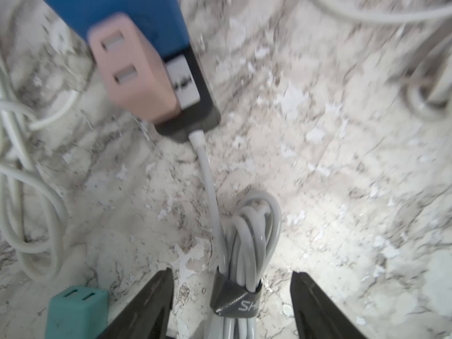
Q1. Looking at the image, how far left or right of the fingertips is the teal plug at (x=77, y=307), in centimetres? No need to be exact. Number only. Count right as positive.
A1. -13

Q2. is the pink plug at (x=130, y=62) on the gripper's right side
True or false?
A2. False

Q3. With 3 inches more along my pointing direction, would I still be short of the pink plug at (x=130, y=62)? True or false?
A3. False

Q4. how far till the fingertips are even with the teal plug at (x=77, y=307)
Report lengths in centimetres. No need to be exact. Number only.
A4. 3

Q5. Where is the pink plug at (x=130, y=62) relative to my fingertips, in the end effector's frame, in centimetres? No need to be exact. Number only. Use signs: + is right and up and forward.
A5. [-5, 9, 5]

